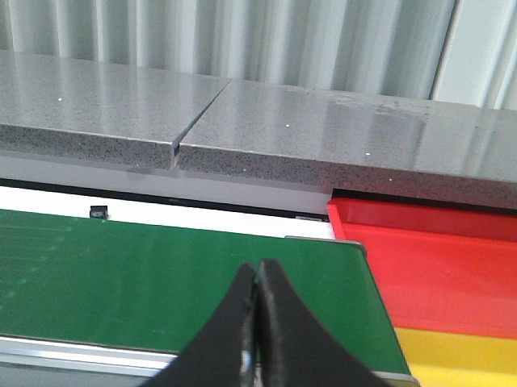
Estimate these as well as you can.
Q: Is the red tray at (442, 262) beyond where the jaws end up after a 680 millimeters advance along their pointing direction?
A: no
Q: What is the lateral distance, with direction, from the gripper tips to the red tray? Reply in plain English.
A: It's 224 millimeters right.
